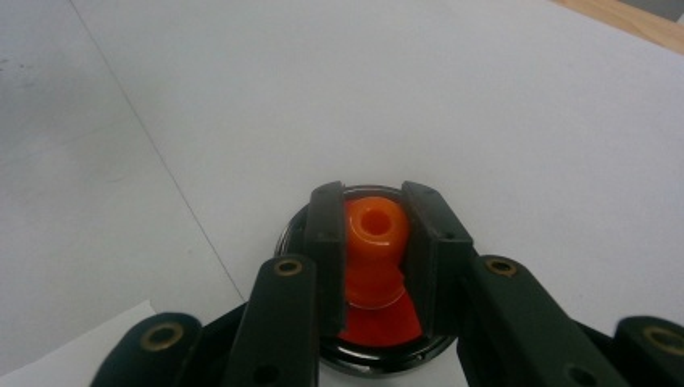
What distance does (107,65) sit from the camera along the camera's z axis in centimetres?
20.9

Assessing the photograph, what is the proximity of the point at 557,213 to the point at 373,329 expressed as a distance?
103 millimetres

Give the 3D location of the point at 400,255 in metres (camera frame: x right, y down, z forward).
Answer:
(0.016, 0.016, 0.093)

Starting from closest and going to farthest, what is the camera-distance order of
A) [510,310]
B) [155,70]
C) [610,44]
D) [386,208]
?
[510,310], [386,208], [155,70], [610,44]

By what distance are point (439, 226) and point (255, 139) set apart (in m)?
0.12

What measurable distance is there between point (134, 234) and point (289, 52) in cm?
14.2

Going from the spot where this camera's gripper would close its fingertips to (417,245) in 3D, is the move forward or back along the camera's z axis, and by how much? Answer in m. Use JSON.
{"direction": "back", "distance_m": 0.028}

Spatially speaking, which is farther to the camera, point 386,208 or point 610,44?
point 610,44

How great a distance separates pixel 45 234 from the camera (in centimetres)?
13.9

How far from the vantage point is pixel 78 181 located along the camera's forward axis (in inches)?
6.13

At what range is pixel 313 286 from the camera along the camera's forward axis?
0.213 ft

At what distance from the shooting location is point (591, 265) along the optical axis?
5.19 inches

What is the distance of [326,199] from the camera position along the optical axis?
0.10 metres

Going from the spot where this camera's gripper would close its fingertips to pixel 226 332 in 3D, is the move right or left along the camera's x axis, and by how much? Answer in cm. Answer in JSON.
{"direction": "left", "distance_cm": 3.0}

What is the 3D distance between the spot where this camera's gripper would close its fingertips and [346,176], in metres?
0.05

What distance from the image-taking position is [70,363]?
0.362 ft

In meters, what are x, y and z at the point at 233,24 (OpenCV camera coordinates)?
(-0.074, -0.116, 0.239)

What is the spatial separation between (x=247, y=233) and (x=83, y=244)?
0.211ft

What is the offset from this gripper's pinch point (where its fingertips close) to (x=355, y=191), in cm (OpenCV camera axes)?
(-0.4, -0.9, 1.4)

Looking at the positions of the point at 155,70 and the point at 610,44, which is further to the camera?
the point at 610,44

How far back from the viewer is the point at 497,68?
0.692ft

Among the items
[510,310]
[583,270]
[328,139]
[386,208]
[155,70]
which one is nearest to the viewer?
[510,310]

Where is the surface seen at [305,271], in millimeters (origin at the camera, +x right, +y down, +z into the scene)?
(-7, 15, 69)

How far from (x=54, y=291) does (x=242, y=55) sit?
15.8 centimetres

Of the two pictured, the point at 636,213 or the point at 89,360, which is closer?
the point at 89,360

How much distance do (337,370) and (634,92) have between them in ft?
0.73

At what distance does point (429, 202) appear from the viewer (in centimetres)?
9.2
